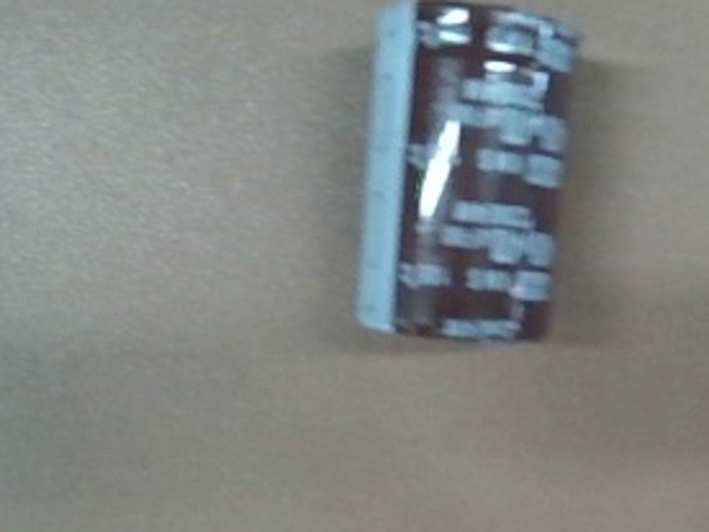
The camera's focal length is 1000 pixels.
The offset in depth of point (91,165) relative to point (384,96) is 0.033 meters.
The camera sees point (21,430) at a depth of 0.183 meters.
Measured from the camera, point (545,62) is 0.141 meters away.
The direct distance between point (545,62) and point (630,44) works out to 0.030 meters.
